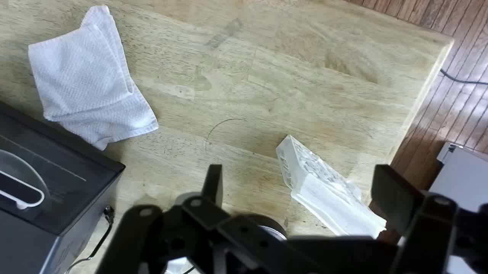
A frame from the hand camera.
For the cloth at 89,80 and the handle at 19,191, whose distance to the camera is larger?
That would be the cloth.
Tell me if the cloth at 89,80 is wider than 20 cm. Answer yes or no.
No
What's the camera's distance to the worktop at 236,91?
Its depth is about 51 cm.
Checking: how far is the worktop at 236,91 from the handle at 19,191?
I'd say 35 cm.
